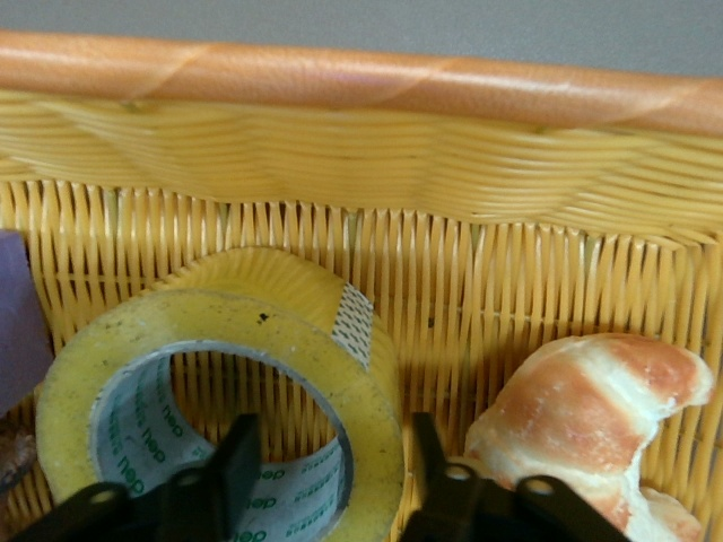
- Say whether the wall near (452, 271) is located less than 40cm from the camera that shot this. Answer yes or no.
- Yes
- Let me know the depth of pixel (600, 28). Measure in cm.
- 13.8cm
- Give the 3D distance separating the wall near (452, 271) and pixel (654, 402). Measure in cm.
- 7.5cm
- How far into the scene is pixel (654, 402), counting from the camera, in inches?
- 5.2in
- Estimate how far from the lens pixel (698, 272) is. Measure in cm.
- 14.9cm
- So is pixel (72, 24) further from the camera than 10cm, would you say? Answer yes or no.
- Yes
